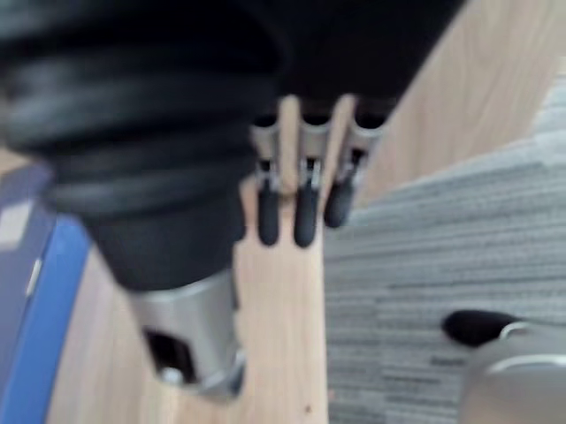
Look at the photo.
The image puts point (500,170) at a depth of 55.9 centimeters.
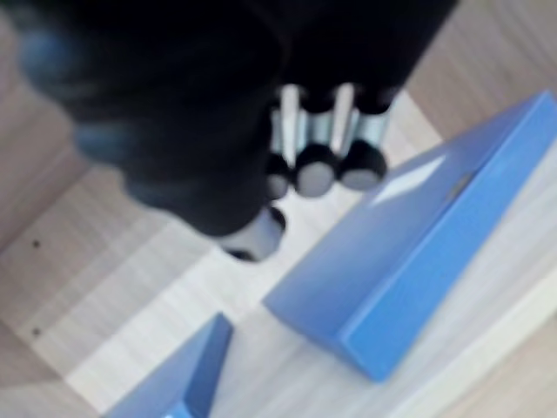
The image puts point (374,171) at a depth of 12.6 centimeters.
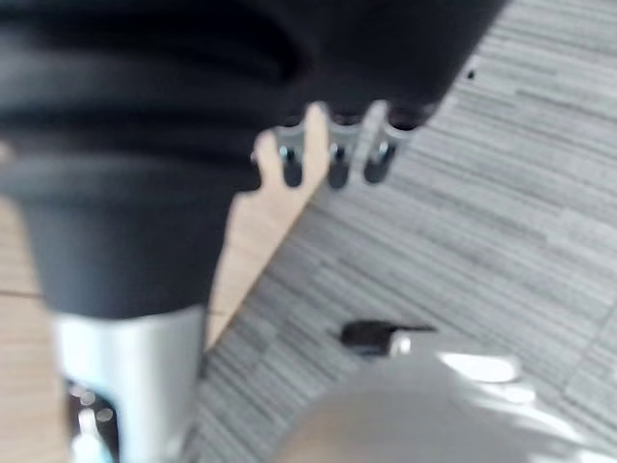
The image puts point (315,365) at a depth of 61.1 centimeters.
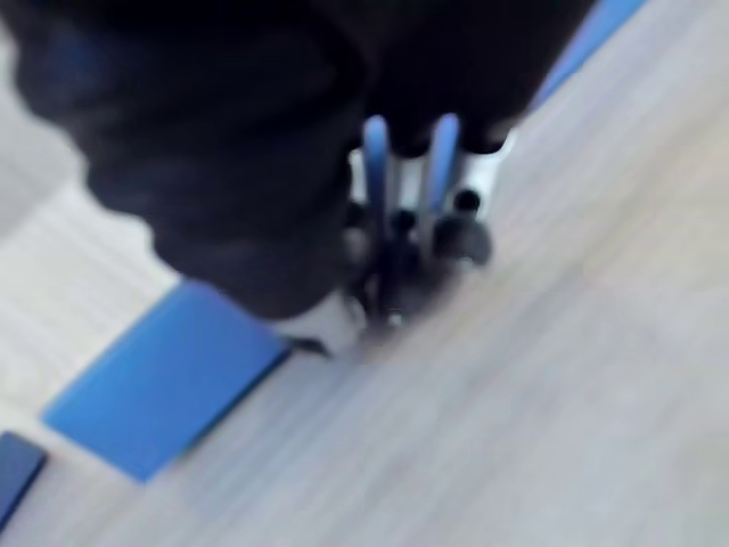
The image puts point (613,398) at a depth of 8.1 centimeters.
